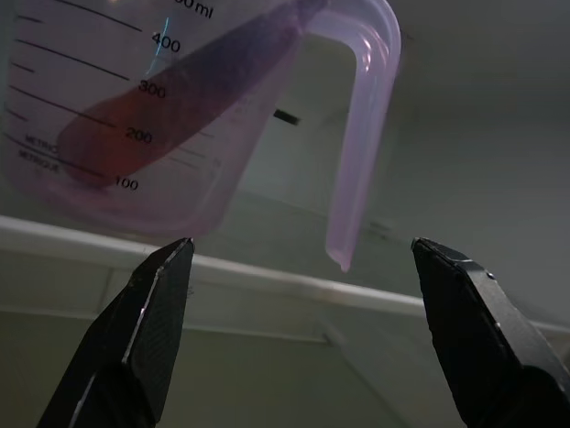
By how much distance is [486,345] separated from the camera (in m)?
0.07

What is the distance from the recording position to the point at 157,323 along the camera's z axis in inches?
2.92

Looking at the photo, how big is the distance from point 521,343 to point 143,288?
71 mm

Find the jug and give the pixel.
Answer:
[171, 95]

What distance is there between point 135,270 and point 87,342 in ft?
0.07

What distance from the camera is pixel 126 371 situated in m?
0.06

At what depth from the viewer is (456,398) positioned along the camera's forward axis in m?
0.08

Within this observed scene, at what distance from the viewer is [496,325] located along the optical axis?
0.07m

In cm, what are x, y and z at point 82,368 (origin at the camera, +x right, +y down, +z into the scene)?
(-3.3, 2.6, 6.1)

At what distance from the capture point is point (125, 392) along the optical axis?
6.5 cm

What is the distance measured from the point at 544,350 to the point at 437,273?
0.091 ft

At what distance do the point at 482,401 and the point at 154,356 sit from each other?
0.06 metres

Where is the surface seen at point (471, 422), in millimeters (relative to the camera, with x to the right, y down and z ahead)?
(36, 41, 72)

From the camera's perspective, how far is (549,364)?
6.1cm

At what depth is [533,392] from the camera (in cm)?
6.1
